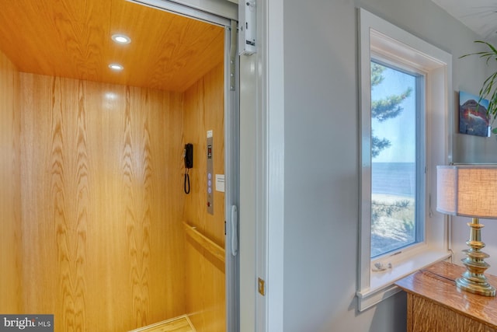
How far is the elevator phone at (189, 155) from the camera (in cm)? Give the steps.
Edge pixels: (189, 143), (189, 168)
Actual size across the line of sight ≈ 23.5 cm
Size in the image = 168 - 143 = 25 px
Focal length ≈ 250 px
Distance = focal length × actual size / size in the image = 250 × 23.5 / 25 = 235.0 cm
